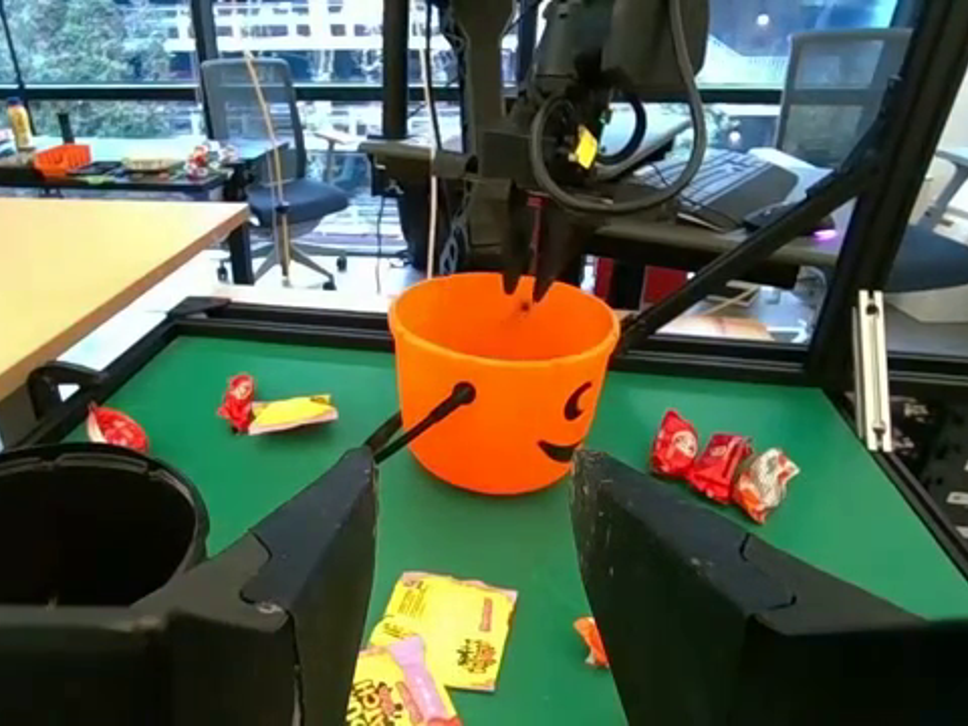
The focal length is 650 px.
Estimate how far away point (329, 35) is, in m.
3.15
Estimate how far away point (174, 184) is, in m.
1.91
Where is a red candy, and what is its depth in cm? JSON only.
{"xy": [712, 474], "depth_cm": 51.0}
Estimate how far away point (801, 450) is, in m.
0.57
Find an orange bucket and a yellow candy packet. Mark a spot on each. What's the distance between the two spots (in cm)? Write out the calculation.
Orange bucket: at (482, 339), depth ≈ 59.4 cm
Yellow candy packet: at (452, 612), depth ≈ 41.2 cm
Gap in the image plane ≈ 18.6 cm
Depth gap = 59.4 − 41.2 = 18.2 cm
Total distance = √(gap in the image plane² + depth gap²) = √(18.6² + 18.2²) = 26.0 cm
